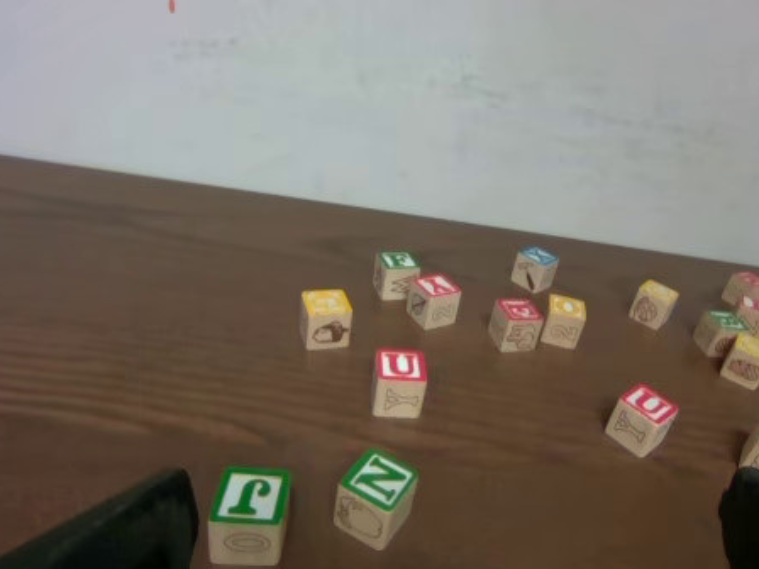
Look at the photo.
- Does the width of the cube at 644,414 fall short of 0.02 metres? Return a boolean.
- False
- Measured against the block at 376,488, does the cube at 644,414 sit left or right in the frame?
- Right
